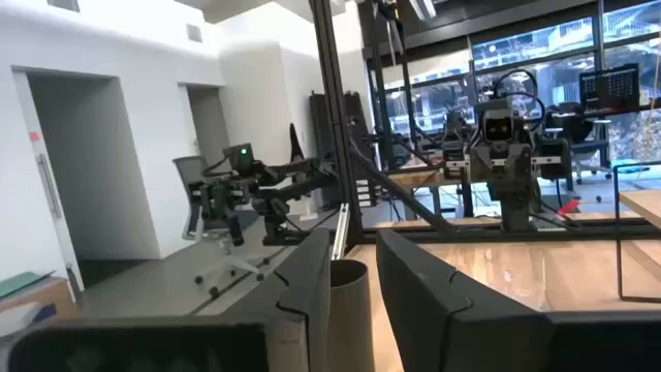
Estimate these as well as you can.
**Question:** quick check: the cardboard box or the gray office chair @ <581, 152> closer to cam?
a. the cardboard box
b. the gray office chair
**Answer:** a

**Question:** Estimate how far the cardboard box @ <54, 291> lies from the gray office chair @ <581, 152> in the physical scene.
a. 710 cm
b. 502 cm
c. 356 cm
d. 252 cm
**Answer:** b

